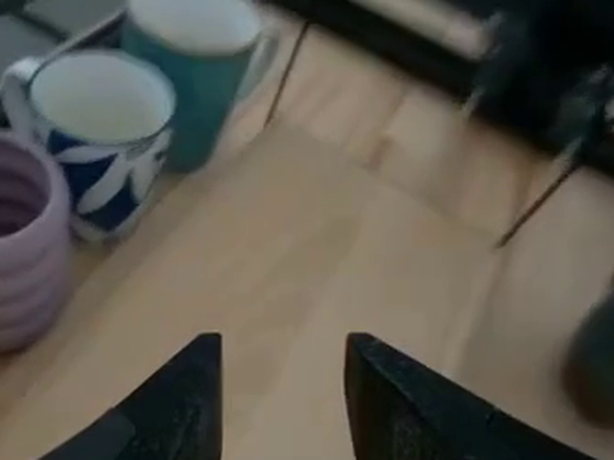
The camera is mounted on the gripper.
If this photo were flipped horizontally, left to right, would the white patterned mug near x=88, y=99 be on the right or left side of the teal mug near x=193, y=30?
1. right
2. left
1. right
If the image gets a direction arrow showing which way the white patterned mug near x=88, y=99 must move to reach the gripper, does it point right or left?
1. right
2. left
1. right
